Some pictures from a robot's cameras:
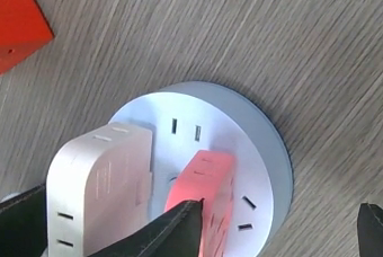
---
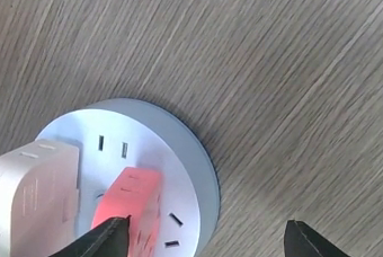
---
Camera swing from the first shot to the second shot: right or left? right
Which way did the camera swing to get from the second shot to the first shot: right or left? left
